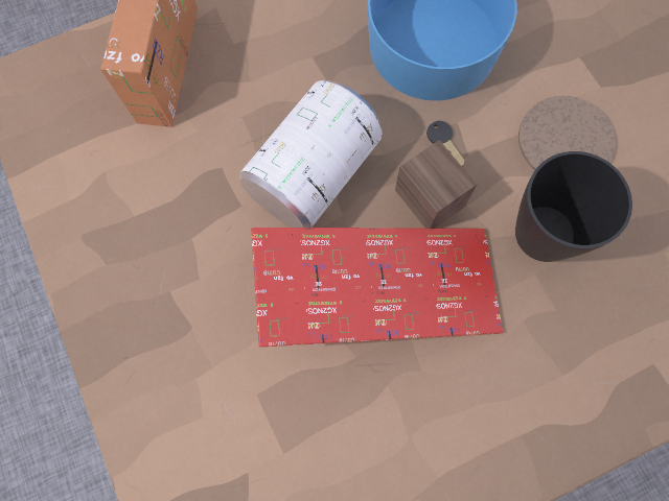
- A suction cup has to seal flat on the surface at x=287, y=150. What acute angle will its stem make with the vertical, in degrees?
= 10
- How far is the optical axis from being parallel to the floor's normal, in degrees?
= 16
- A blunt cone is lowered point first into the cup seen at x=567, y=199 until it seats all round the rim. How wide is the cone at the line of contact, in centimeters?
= 7.2
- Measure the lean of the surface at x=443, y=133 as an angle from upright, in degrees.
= 89
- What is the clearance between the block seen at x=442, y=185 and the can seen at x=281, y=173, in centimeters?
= 3.1
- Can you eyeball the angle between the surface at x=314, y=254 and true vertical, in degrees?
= 71
